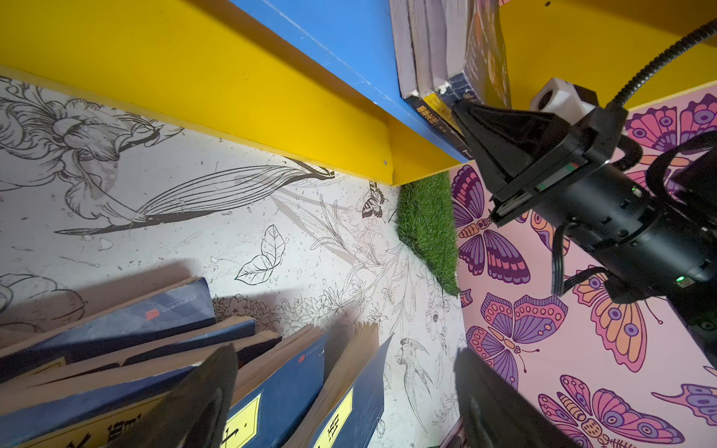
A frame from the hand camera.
The depth of the spot at pixel column 174, row 294 is 17.7 cm.
The depth of the spot at pixel column 136, row 101 is 19.1 cm.
The depth of the spot at pixel column 93, row 395 is 12.0 cm.
The depth of the spot at pixel column 439, row 296 is 56.2 cm.
